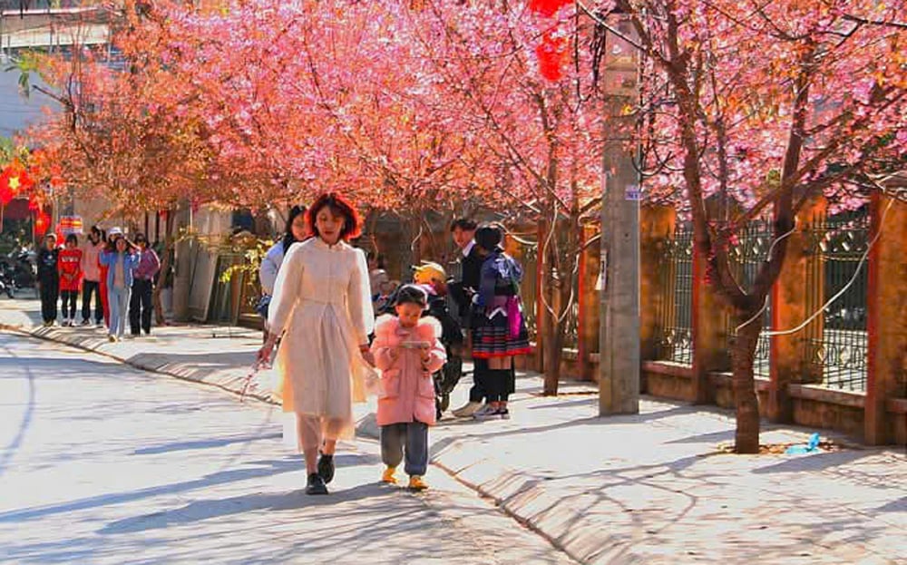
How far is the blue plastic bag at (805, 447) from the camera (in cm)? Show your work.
Endpoints: (784, 453), (819, 433)
Actual span ≈ 30.4 cm
Span in the image = √((819 - 784)² + (453 - 433)²) = 40 px
Focal length ≈ 1730 px
Depth = focal length · actual span / span in the image = 1730 · 30.4 / 40 = 1314.8 cm
